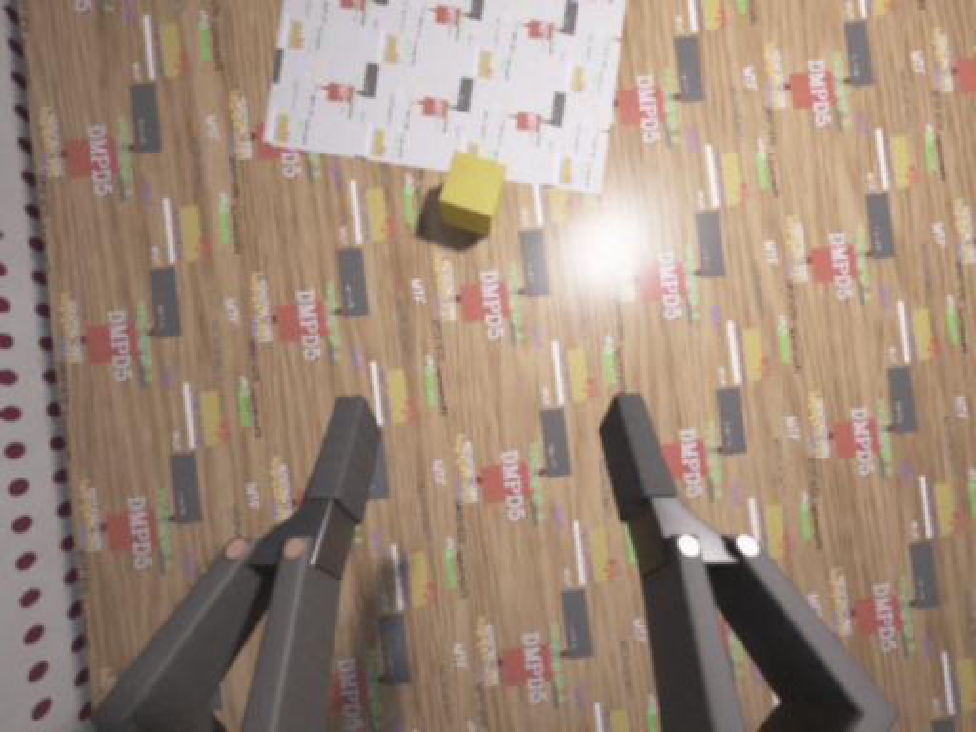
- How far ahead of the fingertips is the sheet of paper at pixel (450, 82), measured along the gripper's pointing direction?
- 0.319 m
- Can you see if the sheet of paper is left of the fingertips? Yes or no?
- yes
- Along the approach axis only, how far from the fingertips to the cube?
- 0.203 m
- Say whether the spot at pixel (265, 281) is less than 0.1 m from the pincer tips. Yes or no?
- no
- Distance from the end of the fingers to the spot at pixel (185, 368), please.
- 0.309 m
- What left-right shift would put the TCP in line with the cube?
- left 0.012 m
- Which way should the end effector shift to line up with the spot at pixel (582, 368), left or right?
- right
